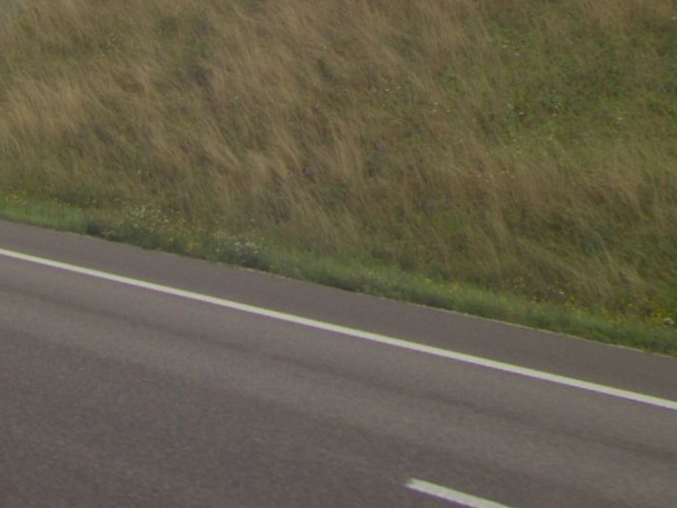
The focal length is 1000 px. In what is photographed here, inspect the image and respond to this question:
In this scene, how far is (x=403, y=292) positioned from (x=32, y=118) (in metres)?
12.0

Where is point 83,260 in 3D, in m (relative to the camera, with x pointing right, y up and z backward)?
(-3.11, -0.08, -11.98)

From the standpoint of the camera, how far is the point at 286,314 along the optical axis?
10026mm

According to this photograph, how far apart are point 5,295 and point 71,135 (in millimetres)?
13082

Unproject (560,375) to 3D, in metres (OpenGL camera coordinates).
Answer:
(1.88, -0.98, -8.93)

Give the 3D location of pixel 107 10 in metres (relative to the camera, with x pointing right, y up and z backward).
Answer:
(-6.30, 6.38, -26.46)

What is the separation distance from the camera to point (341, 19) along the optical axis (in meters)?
24.0

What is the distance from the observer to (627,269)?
15.4m

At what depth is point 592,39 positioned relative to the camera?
838 inches

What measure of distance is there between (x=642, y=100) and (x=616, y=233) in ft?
13.6

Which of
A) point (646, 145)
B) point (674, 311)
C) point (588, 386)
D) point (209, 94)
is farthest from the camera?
point (209, 94)

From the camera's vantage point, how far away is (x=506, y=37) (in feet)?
71.4

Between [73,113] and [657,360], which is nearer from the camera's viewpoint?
[657,360]

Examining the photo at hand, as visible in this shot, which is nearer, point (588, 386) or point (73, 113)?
point (588, 386)

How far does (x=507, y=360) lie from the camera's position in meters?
9.29

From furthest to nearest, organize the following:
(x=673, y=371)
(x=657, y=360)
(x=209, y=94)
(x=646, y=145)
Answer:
(x=209, y=94)
(x=646, y=145)
(x=657, y=360)
(x=673, y=371)

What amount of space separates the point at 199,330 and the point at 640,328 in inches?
256

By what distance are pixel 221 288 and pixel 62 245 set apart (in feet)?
9.65

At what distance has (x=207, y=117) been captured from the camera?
2091cm

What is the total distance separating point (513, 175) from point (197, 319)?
9.88 metres

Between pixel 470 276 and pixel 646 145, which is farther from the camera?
pixel 646 145

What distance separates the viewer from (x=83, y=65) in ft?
79.1

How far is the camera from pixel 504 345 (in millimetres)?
10334
